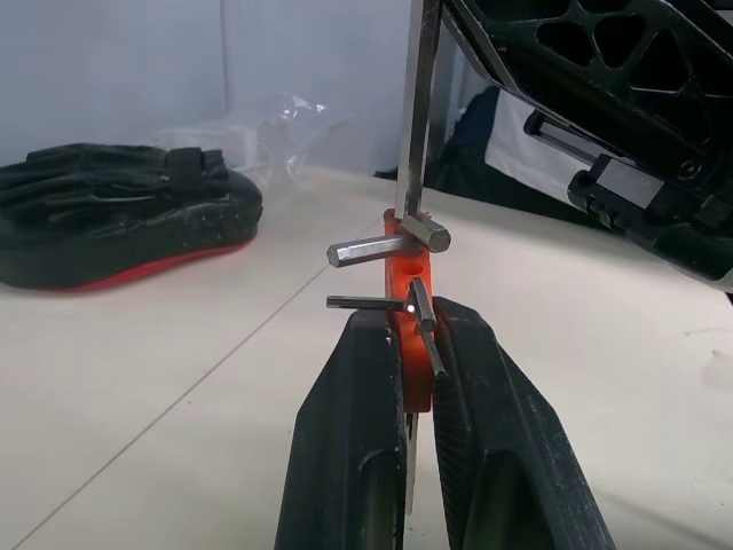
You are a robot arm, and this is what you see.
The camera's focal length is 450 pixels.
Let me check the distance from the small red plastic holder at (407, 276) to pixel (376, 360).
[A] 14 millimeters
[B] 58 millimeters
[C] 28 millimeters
[C] 28 millimeters
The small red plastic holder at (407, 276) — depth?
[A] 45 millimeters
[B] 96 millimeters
[B] 96 millimeters
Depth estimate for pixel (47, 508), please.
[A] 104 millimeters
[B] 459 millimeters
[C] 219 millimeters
[C] 219 millimeters
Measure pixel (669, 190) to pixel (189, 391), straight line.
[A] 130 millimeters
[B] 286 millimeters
[B] 286 millimeters
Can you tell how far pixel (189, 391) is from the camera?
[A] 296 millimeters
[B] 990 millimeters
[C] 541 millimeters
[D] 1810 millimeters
[A] 296 millimeters
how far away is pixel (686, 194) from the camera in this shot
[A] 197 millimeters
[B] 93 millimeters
[B] 93 millimeters
